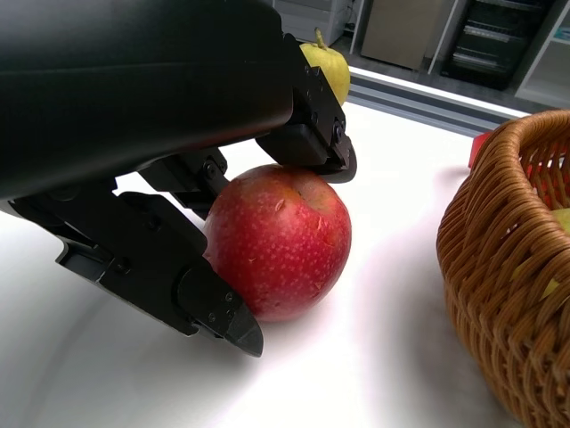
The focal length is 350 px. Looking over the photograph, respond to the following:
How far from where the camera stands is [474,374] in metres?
0.153

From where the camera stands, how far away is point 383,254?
0.204m

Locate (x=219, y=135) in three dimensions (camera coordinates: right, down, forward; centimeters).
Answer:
(-1.5, -1.7, 7.6)

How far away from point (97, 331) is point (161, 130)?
0.417 ft

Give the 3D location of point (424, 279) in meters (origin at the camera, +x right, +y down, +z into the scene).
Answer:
(0.073, 0.036, 0.192)

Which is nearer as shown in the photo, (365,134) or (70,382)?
(70,382)

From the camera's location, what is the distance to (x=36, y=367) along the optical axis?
0.141 m

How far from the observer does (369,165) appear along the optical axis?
0.278m

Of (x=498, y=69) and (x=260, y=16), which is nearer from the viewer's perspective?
(x=260, y=16)

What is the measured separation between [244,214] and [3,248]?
0.490 ft

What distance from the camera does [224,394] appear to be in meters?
0.139

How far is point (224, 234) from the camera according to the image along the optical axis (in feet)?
0.420

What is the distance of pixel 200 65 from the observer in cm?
6.9

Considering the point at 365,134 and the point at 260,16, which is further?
the point at 365,134

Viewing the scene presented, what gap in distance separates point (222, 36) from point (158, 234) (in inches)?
1.97

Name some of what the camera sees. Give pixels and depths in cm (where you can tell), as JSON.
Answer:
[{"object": "wicker basket", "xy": [499, 268]}, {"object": "red apple", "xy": [280, 242], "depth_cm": 12.3}]

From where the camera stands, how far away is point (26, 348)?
0.146 metres

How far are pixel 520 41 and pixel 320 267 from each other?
239.8cm
